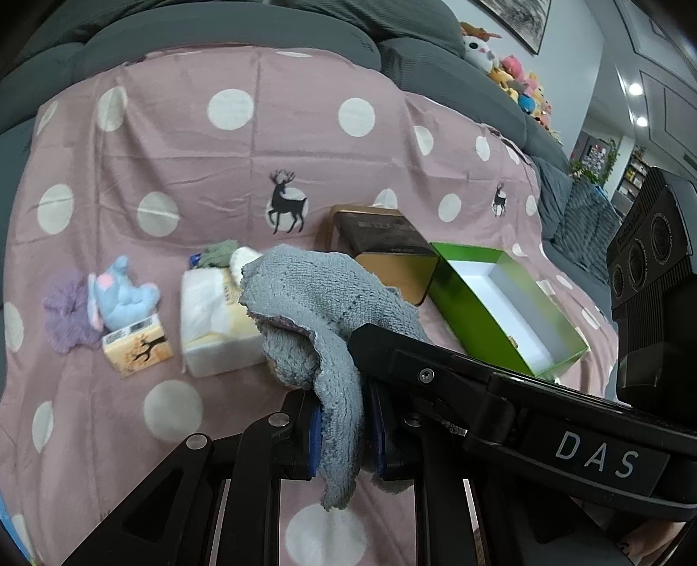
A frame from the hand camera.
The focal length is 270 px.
Is the surface at (x=203, y=240) nearer the camera than the surface at (x=332, y=491), or is it the reverse? Answer: The surface at (x=332, y=491)
Is the surface at (x=333, y=355) or is the surface at (x=387, y=434) the farther one from the camera? Answer: The surface at (x=333, y=355)
Camera-to-surface at (x=331, y=362) range (m)? Answer: 0.090 m
Which sits closer to the camera, the surface at (x=362, y=80) or the surface at (x=321, y=420), in this frame? Answer: The surface at (x=321, y=420)
Using depth, how far is the surface at (x=333, y=355) from the surface at (x=387, y=434) (m)? Answer: 0.034 m
